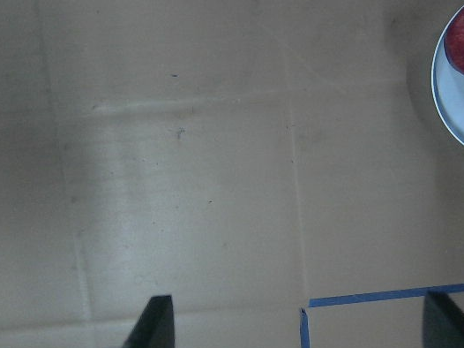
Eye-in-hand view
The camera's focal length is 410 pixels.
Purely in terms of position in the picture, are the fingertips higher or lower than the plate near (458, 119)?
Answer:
lower
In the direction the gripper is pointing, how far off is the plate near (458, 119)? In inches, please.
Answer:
roughly 11.3 in
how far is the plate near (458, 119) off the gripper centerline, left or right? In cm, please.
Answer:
right by 19.5 cm
